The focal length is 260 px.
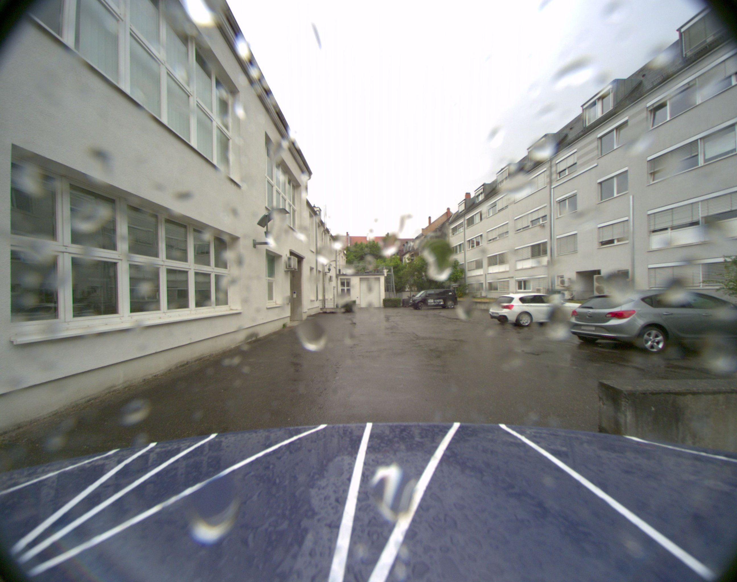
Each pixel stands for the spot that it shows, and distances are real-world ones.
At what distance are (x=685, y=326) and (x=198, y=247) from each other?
40.0ft

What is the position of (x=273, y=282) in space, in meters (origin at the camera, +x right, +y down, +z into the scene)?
(-4.03, -0.49, 10.77)

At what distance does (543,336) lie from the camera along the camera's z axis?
9.49m

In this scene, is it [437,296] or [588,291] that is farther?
[437,296]

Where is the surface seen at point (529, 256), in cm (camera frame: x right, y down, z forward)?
(1507, -358, 2452)

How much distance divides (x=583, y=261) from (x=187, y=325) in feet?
77.7

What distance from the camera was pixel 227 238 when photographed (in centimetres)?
696

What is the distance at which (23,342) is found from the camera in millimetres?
3119

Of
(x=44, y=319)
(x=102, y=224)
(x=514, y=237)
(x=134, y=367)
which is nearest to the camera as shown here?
(x=44, y=319)

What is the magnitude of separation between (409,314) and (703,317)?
14297mm

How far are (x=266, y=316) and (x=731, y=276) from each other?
1840 cm

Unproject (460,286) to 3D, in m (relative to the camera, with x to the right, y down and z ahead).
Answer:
(12.05, -1.02, 34.35)

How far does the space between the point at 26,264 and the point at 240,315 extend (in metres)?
4.53

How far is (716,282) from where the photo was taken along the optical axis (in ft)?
39.8

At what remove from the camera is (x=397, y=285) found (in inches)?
1629

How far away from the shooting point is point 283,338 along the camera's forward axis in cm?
948

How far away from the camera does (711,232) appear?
1231 centimetres

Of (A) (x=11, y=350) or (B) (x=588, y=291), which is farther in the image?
(B) (x=588, y=291)

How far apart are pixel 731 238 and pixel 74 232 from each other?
23370 mm

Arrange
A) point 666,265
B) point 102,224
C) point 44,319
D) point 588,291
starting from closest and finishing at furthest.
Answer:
point 44,319
point 102,224
point 666,265
point 588,291

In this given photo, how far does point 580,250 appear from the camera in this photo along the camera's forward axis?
19053 mm

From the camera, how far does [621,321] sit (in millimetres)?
6149

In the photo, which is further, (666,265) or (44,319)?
(666,265)
